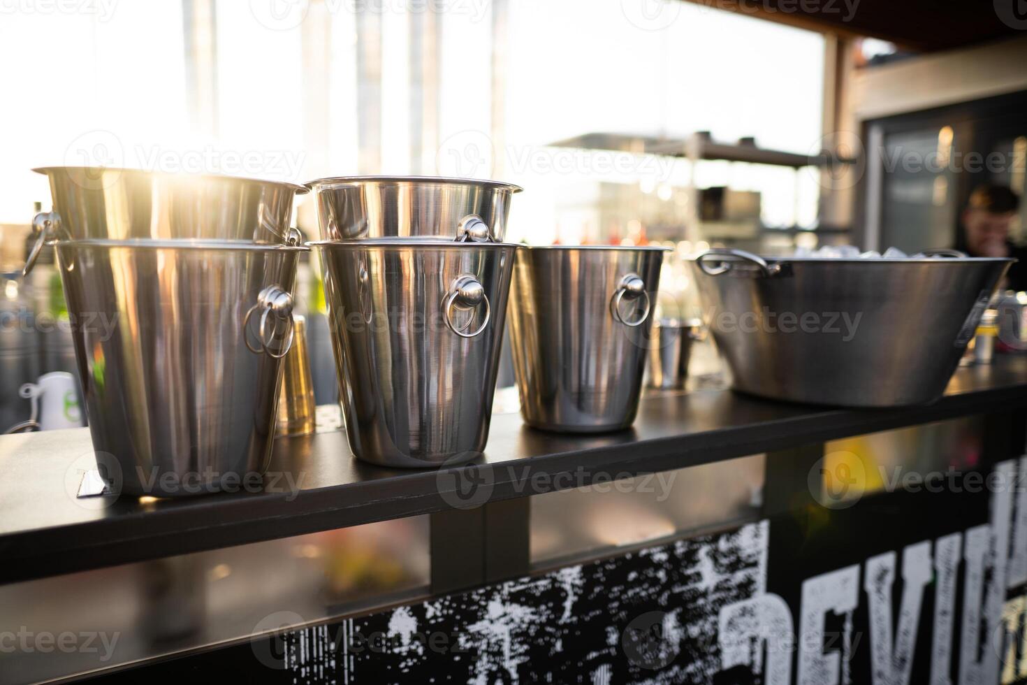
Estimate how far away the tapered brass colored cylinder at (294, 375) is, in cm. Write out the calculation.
Opposite edges: (296, 315), (296, 436)
Actual span: about 15.3 cm
Span in the image = 436 - 315 = 121 px
Focal length: about 690 px
Depth = focal length * actual span / span in the image = 690 * 15.3 / 121 = 87.2 cm
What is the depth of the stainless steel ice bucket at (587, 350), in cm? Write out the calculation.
Opposite edges: (587, 246), (587, 433)
Actual span: about 23.3 cm
Span in the image = 433 - 246 = 187 px
Depth = focal length * actual span / span in the image = 690 * 23.3 / 187 = 86.0 cm
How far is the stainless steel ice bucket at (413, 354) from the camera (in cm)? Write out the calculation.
Opposite edges: (413, 240), (413, 468)
Actual span: about 23.1 cm
Span in the image = 468 - 240 = 228 px
Depth = focal length * actual span / span in the image = 690 * 23.1 / 228 = 69.9 cm
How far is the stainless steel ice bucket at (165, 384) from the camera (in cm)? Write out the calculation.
Opposite edges: (175, 241), (175, 497)
Actual span: about 21.9 cm
Span in the image = 497 - 241 = 256 px
Depth = focal length * actual span / span in the image = 690 * 21.9 / 256 = 59.0 cm
